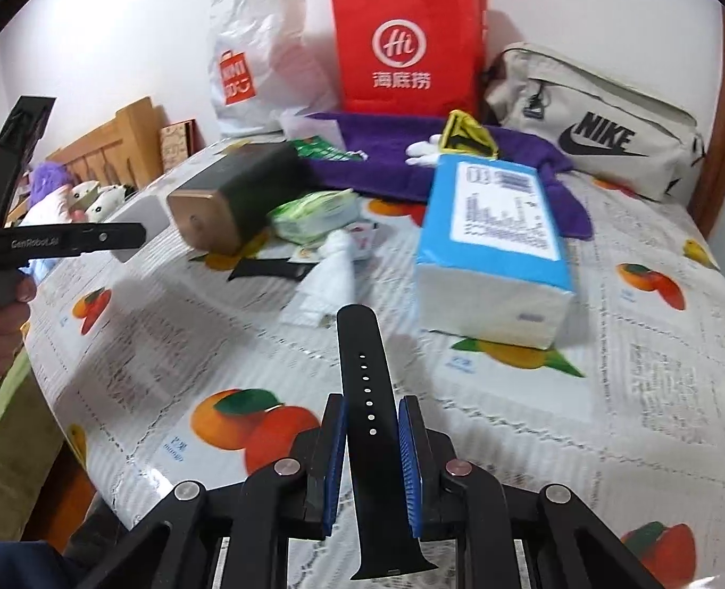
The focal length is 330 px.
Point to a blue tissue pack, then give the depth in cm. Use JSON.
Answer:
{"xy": [494, 247], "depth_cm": 16.8}

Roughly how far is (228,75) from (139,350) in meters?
0.51

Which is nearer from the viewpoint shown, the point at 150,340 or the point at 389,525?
the point at 389,525

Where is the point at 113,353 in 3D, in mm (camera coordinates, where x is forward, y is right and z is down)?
(204, -202, 42)

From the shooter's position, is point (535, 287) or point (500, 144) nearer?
point (535, 287)

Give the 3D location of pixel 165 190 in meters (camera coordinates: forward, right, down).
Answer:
(0.432, -0.311, -0.170)

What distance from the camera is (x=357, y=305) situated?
7.08 inches

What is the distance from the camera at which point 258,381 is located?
0.19m

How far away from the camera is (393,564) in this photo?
7.1 centimetres

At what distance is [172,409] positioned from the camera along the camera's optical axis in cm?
17.2

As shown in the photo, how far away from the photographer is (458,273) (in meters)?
0.16

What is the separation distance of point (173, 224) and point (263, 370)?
261 millimetres

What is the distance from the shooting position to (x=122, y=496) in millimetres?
127

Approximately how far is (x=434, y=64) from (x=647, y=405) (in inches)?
19.81

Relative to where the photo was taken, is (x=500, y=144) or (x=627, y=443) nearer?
(x=627, y=443)

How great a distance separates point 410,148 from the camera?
38.9 cm

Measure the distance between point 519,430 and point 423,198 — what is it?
0.23 m

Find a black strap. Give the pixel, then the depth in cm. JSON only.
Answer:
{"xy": [369, 412], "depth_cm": 11.6}

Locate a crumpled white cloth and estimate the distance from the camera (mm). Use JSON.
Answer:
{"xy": [332, 273], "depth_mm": 225}

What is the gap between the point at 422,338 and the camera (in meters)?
0.20

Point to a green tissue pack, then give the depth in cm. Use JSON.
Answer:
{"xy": [313, 215], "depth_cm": 24.0}
